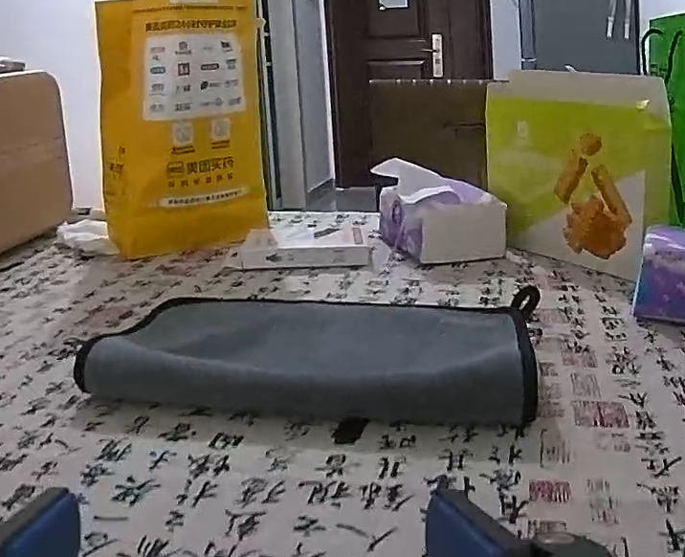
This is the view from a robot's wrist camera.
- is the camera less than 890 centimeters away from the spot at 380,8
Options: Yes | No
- Yes
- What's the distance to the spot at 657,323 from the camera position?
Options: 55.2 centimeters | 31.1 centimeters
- 55.2 centimeters
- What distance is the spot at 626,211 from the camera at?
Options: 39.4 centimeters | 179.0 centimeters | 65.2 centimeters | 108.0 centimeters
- 65.2 centimeters
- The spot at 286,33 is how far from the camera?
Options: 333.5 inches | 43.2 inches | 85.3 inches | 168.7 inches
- 168.7 inches
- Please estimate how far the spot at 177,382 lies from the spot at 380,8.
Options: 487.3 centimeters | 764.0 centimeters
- 487.3 centimeters
